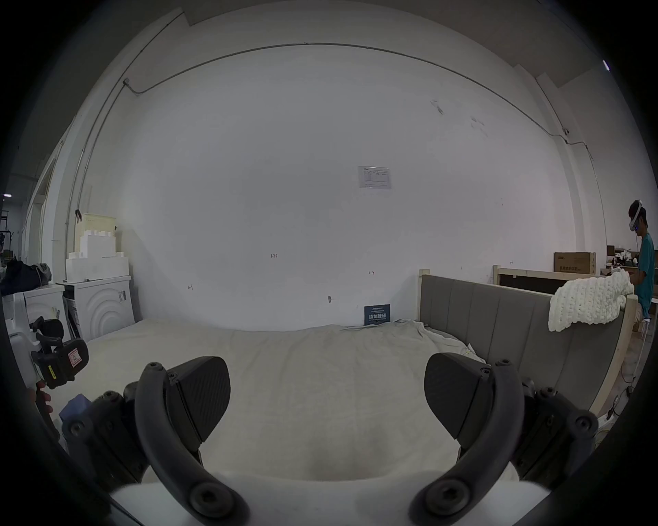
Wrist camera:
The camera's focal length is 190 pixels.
Q: What distance separates pixel (319, 92) from the camera?
(1) 3.8 feet
(2) 1.0 feet
(3) 2.0 feet
A: (1)
Q: What's the camera's distance to pixel (349, 323)?
(1) 29.4 feet
(2) 4.0 feet
(3) 7.8 feet
(4) 15.1 feet
A: (2)
Q: please estimate depth for pixel (389, 102)
(1) 3.9 feet
(2) 7.0 feet
A: (1)
Q: Can you tell how far pixel (378, 228) is from the camera?
(1) 1.8 feet
(2) 4.0 feet
A: (2)
Q: Which is closer to where the photo was taken from, pixel (384, 371) or pixel (377, 144)?
(1) pixel (384, 371)
(2) pixel (377, 144)
A: (1)
Q: For this image, is pixel (243, 264) less than 9 feet away from the camera?
(1) Yes
(2) No
A: (1)
